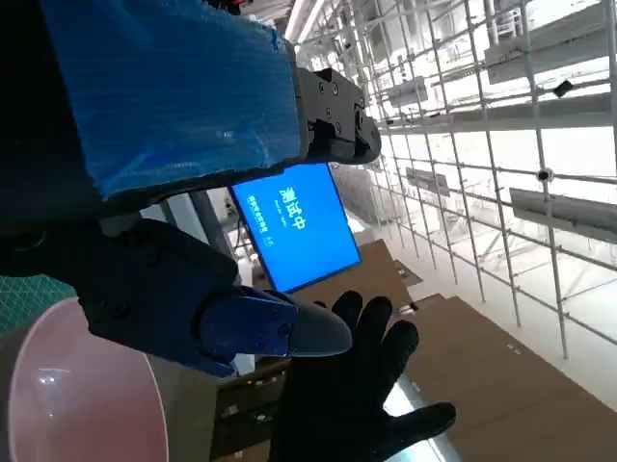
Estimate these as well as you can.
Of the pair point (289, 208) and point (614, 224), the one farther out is point (614, 224).
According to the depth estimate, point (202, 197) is 1.27 m from the camera.
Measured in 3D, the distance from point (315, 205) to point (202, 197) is 0.40 m.
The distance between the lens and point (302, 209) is 1.37 m.
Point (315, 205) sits 1.37 m from the camera.
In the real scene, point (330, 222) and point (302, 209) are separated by 0.12 m, point to point.
